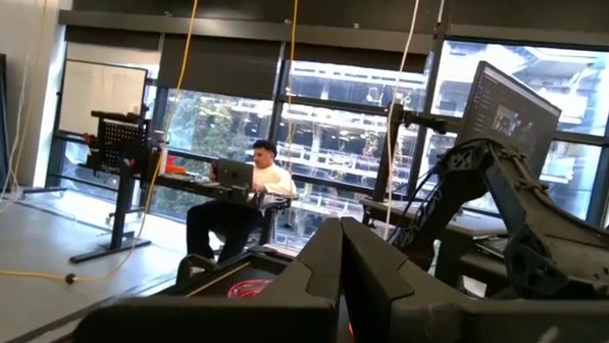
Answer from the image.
Query: How far does the camera sit from the seated person at [272, 179]? Report lengths in cm.
Result: 260
Query: I need the actual distance from the spot at [265, 199] to the seated person at [272, 179], not the on-screen one. Report lengths in cm.
Result: 34
Query: Is the spot at [480, 91] at a shallower depth than the spot at [102, 78]?
Result: yep
Query: Would you say the spot at [99, 85] is behind the spot at [372, 167], depth-wise, from the camera's view?
Result: yep
Query: How far into the scene is the spot at [133, 216], counting from the camera? Report lengths in cm.
Result: 305
Query: Along the viewing direction, how far away is the spot at [265, 199]? Report lengths in cm.
Result: 229
